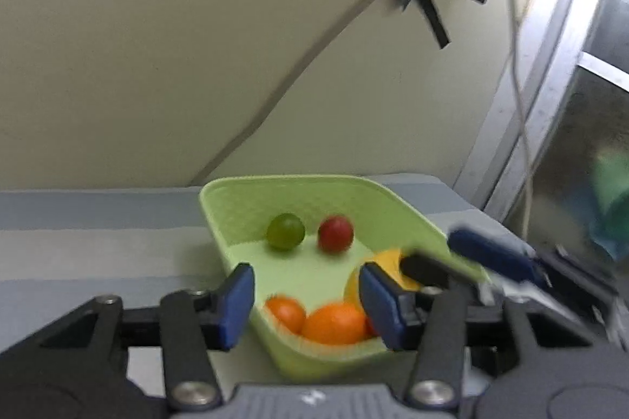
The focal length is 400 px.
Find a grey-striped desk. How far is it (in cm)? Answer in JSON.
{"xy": [32, 250], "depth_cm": 23.6}
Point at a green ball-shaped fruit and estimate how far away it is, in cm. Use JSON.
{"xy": [285, 232], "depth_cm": 30.7}
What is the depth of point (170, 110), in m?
0.343
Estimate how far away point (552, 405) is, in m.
0.049
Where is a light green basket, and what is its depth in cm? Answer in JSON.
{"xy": [373, 197], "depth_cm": 35.7}
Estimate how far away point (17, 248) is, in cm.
23.1
